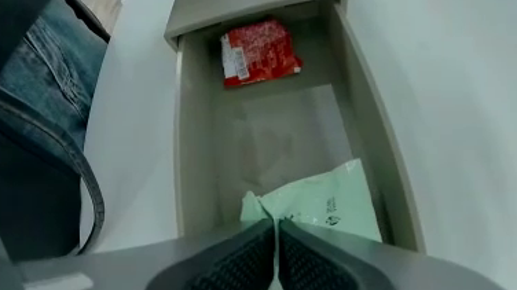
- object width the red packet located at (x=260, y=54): 0.057 m
